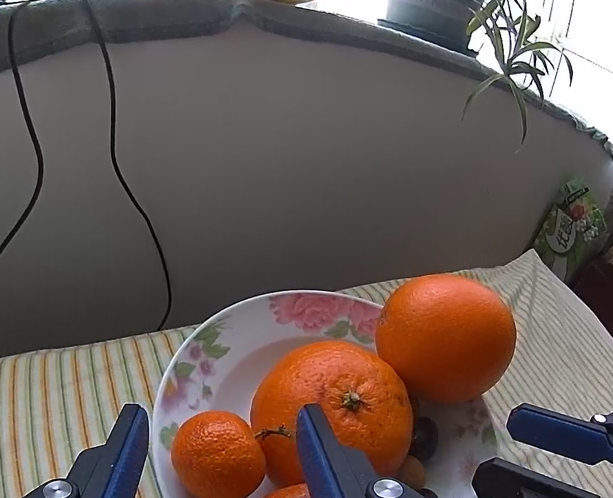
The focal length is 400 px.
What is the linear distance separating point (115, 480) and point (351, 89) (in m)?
0.378

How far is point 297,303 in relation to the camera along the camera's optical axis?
23.3cm

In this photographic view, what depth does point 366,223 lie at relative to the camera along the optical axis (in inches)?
19.39

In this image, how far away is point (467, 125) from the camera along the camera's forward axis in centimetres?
48.3

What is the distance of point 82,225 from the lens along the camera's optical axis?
0.305 meters

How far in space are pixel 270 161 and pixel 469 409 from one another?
0.899 ft

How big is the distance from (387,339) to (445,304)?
3.3 cm

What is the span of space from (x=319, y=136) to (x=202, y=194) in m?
0.128

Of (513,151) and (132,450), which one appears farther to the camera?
(513,151)

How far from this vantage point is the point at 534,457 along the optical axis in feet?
0.702

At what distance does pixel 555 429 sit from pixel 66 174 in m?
0.363

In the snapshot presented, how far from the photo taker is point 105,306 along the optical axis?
36.6cm

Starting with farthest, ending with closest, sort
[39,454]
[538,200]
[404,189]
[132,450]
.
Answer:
1. [538,200]
2. [404,189]
3. [39,454]
4. [132,450]

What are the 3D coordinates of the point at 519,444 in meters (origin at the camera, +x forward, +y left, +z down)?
(0.221, -0.154, 0.122)

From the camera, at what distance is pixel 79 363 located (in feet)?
0.625

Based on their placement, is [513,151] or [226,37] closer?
[226,37]

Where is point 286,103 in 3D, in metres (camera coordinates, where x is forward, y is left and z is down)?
(0.346, 0.014, -0.132)

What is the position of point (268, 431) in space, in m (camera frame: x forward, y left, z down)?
(0.144, 0.013, 0.071)

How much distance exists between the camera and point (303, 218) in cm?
43.5

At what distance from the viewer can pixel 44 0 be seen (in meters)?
0.200

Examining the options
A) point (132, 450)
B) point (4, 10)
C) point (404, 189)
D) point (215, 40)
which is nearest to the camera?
point (132, 450)

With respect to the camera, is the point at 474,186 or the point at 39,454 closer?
the point at 39,454

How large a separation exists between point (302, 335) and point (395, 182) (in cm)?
30.4
